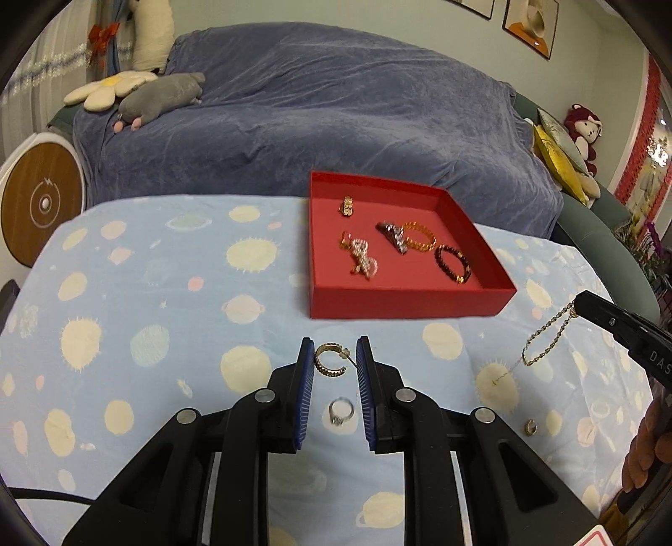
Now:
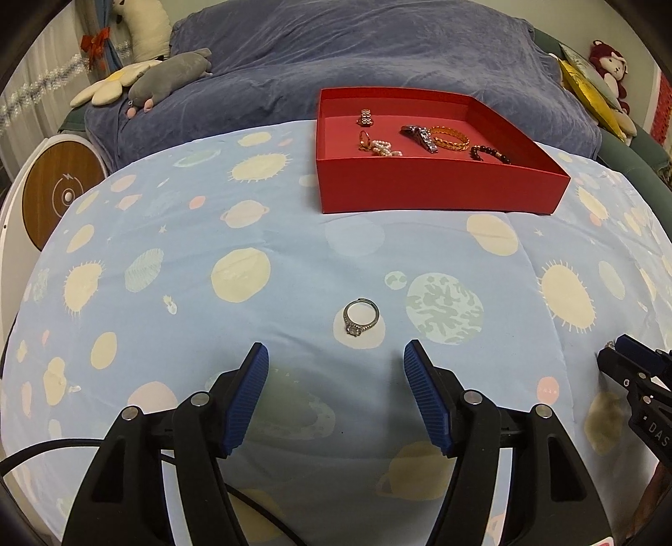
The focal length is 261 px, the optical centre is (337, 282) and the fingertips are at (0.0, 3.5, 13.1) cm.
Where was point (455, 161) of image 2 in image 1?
[419, 291]
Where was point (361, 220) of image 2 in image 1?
[343, 330]
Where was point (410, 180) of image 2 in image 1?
[383, 303]
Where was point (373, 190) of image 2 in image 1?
[353, 308]
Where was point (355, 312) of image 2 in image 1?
[338, 408]
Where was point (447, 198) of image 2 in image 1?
[410, 312]
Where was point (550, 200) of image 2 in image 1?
[496, 307]
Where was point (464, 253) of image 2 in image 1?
[418, 360]
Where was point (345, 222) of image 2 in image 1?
[330, 330]
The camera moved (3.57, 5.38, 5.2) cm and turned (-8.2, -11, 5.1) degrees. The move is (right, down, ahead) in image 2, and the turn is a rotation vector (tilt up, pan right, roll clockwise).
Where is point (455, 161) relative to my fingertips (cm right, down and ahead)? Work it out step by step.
In image 1: (419, 291)
Lens distortion: too large to triangulate
Estimated depth ~ 16.0 cm
Right of the camera ~ 8.5 cm
Down from the camera ~ -8.7 cm
From the fingertips = (right, down, depth) - fingertips = (8.5, -8.7, 16.0) - (0.0, 3.5, 13.1) = (8.5, -12.2, 2.9) cm
Is that point where the fingertips would close? no
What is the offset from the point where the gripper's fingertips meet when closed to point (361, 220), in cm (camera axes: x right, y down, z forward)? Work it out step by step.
In image 1: (343, 330)
Lens distortion: small
Corrected for the turn = (343, 330) rotated by (8.2, 11, -5.1) degrees = (396, 290)
Disparity in y = 290 - 220 = 70 px
Pixels from centre = 290 - 282 = 8 px
Depth = (focal length * move down - pixels from centre * move ahead) / disparity = (261 * 5.38 - 8 * 5.2) / 70 = (1404.18 - 41.6) / 70 = 1362.58 / 70 = 19.5 cm
Right of the camera = (x - centre x) * depth / focal length = (361 - 337) * 19.5 / 261 = 1.8 cm
Down from the camera = (y - centre y) * depth / focal length = (220 - 282) * 19.5 / 261 = -4.6 cm
From the fingertips = (right, down, depth) - fingertips = (1.8, -4.6, 19.5) - (0.0, 3.5, 13.1) = (1.8, -8.1, 6.4) cm
Is that point where the fingertips would close? no
